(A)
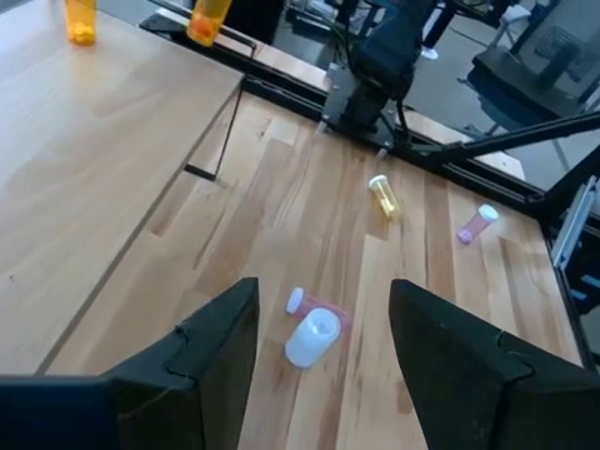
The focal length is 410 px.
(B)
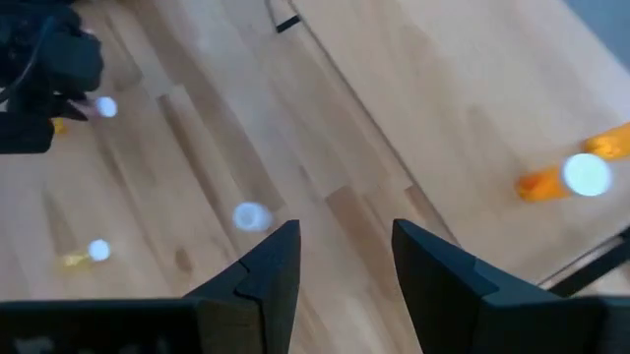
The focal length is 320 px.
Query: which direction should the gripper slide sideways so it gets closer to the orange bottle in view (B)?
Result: right
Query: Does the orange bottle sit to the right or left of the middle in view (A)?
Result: left
